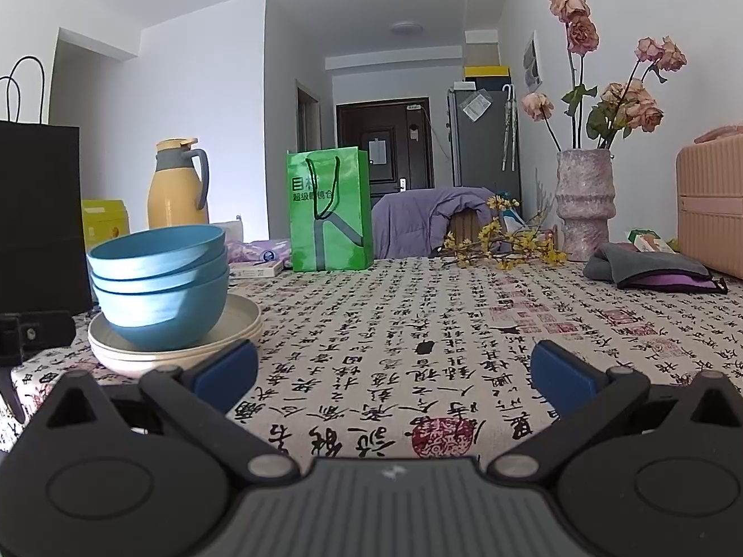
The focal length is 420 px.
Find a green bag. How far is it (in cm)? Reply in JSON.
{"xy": [330, 210], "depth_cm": 92.0}
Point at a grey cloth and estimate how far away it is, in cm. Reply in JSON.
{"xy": [408, 220], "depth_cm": 158.1}
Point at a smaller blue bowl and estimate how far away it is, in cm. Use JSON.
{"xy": [161, 255], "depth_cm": 31.2}
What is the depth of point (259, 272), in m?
0.877
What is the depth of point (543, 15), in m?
2.057
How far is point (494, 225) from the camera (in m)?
0.840
